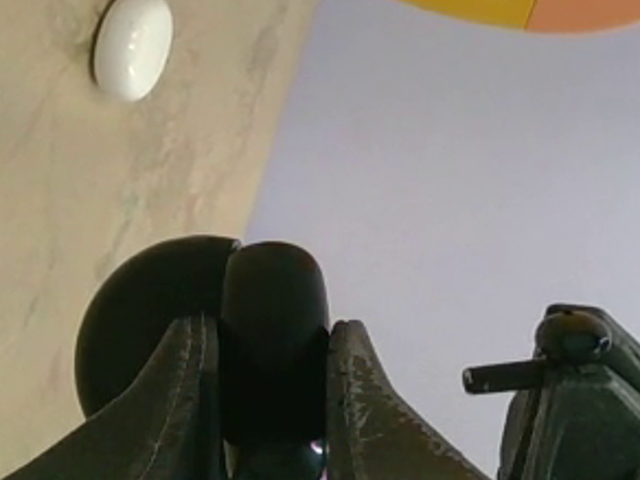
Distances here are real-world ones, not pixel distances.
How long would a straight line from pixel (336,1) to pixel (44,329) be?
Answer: 51.6 centimeters
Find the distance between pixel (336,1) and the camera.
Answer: 82.3 centimeters
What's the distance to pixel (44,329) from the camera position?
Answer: 41.4 centimeters
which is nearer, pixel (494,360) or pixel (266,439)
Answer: pixel (266,439)
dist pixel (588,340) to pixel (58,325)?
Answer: 31.1 centimeters
